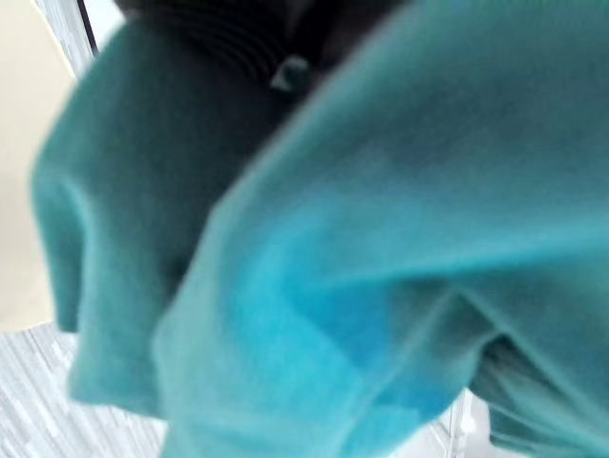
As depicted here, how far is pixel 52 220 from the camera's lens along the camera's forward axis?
70mm

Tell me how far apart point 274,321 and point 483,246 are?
38mm

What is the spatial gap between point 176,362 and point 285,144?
53 millimetres

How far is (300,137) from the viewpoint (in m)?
0.04

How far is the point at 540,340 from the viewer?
0.159 feet

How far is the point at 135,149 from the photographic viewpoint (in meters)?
0.06

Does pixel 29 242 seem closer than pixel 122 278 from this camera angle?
No

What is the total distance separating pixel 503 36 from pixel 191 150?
2.02 inches

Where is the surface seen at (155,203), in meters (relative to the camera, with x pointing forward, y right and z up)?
(0.060, -0.030, 0.005)

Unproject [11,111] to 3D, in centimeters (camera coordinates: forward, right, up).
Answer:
(31.7, -30.9, 12.4)

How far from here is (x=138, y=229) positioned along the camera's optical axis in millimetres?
61

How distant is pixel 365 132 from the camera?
44 millimetres

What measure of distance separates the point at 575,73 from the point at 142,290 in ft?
0.27

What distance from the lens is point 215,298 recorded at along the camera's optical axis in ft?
0.17

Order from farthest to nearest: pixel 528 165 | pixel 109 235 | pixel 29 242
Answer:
pixel 29 242, pixel 109 235, pixel 528 165

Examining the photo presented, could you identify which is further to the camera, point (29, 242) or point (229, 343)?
point (29, 242)

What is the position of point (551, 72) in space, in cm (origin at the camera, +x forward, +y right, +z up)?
(3.6, 3.1, 1.9)

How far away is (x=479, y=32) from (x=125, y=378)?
0.11m

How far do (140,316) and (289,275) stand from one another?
0.04 meters

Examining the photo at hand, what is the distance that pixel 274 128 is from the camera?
5.5 centimetres

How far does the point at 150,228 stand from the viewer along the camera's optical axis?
61 mm

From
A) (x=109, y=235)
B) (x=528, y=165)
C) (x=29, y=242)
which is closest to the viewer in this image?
(x=528, y=165)

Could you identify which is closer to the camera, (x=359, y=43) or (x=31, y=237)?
(x=359, y=43)
